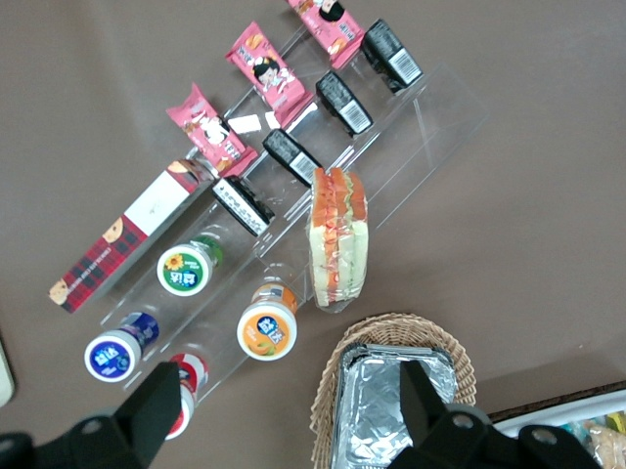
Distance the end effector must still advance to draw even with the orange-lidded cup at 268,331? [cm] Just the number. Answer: 18.4
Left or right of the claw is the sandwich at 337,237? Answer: right
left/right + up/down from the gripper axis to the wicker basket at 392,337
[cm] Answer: right by 11.7 / down by 14.5
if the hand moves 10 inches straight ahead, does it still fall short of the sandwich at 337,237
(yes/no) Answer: No
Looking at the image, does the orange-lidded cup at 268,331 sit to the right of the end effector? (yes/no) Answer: No
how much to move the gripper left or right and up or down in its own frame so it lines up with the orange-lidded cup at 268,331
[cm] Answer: left by 3.6 / down by 5.9
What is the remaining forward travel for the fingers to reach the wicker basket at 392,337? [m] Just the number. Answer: 0.378
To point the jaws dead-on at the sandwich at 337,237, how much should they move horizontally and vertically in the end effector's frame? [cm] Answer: right by 2.6 / up by 3.0
